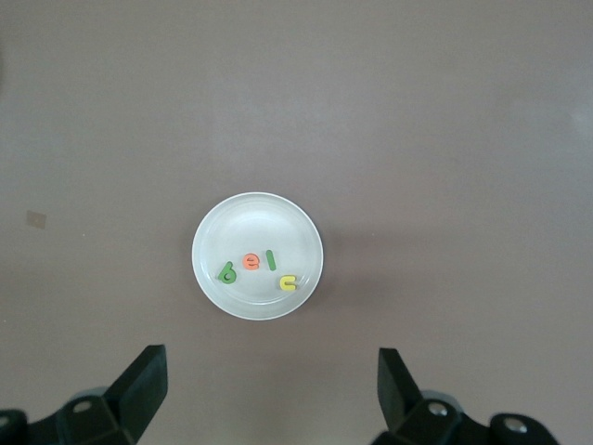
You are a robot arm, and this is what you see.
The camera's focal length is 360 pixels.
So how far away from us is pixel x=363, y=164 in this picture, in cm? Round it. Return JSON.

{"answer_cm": 55}

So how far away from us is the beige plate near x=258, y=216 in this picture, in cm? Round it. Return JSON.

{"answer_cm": 56}

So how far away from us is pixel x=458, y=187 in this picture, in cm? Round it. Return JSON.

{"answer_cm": 55}

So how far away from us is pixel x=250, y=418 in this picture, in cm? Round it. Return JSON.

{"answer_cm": 61}

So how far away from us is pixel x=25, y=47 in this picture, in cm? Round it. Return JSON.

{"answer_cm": 53}

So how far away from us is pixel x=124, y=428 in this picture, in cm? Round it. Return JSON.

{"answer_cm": 11}

